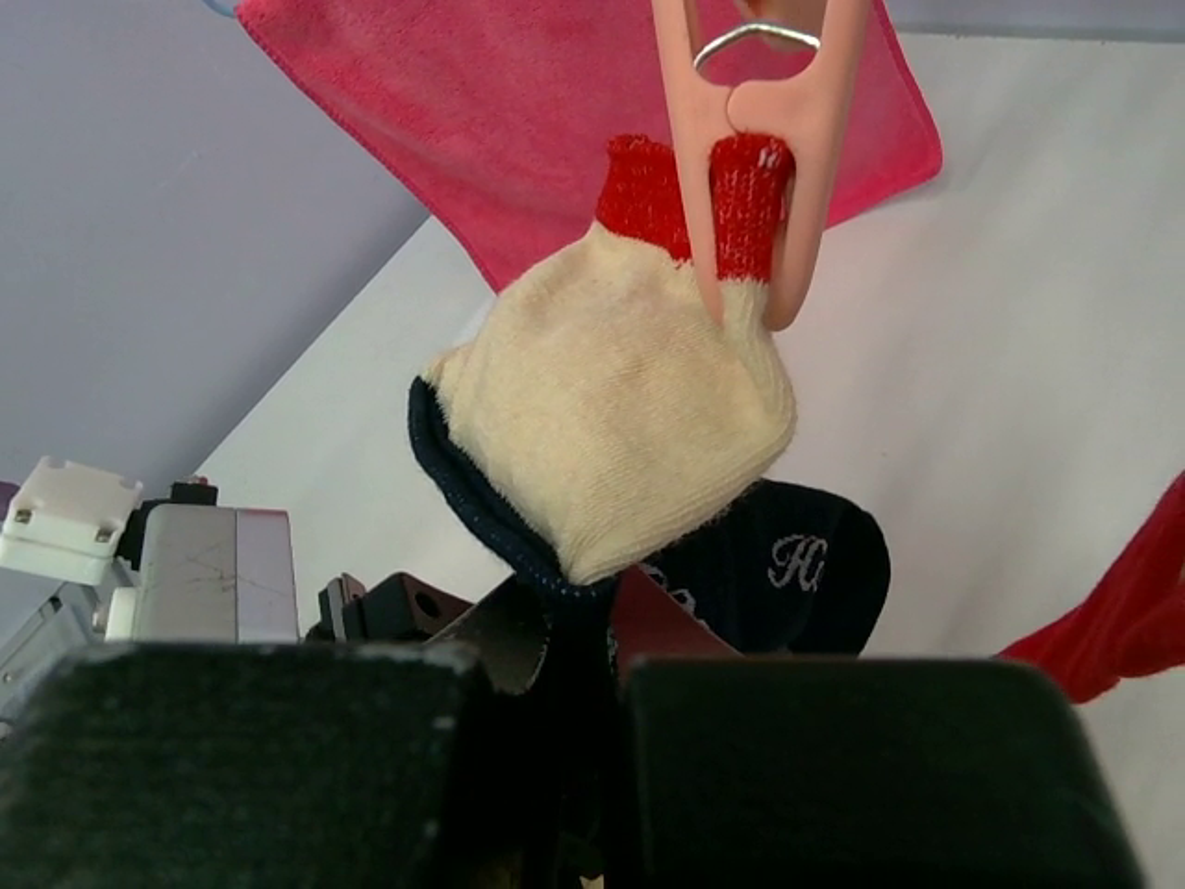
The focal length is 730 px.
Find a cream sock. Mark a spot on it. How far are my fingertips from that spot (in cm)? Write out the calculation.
Where the fingertips would meet: at (581, 531), depth ≈ 14.9 cm
Cream sock: at (619, 415), depth ≈ 9.2 cm
Ahead = object depth − fingertip depth = 9.2 − 14.9 = -5.7 cm
Right of the fingertips ≈ 0.6 cm
Down from the fingertips ≈ -2.1 cm
Total distance = √(ahead² + right² + down²) = √((-5.7)² + 0.6² + (-2.1)²) = 6.1 cm
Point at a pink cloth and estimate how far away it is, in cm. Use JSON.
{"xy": [491, 102], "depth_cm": 39.2}
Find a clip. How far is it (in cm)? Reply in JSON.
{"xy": [800, 110], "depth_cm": 8.6}
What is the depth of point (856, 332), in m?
0.434
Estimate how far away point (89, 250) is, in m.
0.546
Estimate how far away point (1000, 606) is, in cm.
32.8
